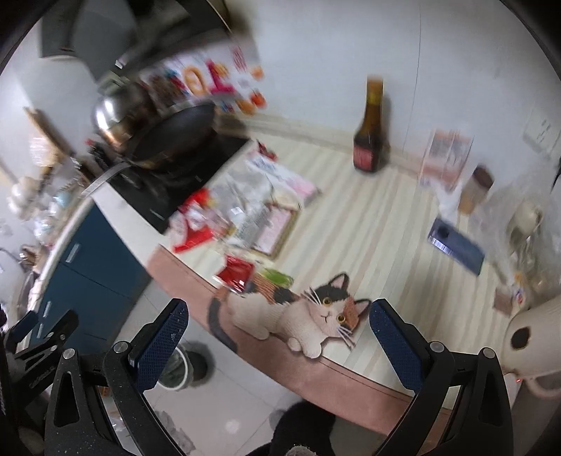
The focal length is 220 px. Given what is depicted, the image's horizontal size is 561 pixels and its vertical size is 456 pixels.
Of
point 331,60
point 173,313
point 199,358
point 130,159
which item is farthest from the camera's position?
point 199,358

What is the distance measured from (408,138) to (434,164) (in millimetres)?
89

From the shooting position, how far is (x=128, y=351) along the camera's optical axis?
0.207ft

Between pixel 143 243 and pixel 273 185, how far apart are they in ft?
1.275

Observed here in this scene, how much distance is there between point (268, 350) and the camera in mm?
341

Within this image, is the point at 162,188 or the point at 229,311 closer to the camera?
the point at 229,311

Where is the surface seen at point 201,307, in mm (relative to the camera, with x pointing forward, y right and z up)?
(402, -154, -141)

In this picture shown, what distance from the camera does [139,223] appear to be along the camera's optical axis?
56.2 cm

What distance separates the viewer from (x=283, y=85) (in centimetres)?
47.5

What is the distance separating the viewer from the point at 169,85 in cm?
68.1

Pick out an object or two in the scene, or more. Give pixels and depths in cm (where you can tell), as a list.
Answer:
- round white trash bin (181, 367)
- white kettle (533, 337)
- dark phone (456, 246): 34.8 cm
- small red packet (237, 272): 41.9 cm
- brown sauce bottle (372, 133): 40.0 cm

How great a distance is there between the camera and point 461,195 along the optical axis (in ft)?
1.180

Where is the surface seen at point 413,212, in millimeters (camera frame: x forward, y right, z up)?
(416, 303, 57)

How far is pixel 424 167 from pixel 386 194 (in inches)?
4.63

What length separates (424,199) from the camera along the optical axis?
425 mm

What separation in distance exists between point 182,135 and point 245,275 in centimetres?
50.8

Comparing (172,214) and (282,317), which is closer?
(282,317)

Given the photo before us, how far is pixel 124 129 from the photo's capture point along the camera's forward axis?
61.1cm
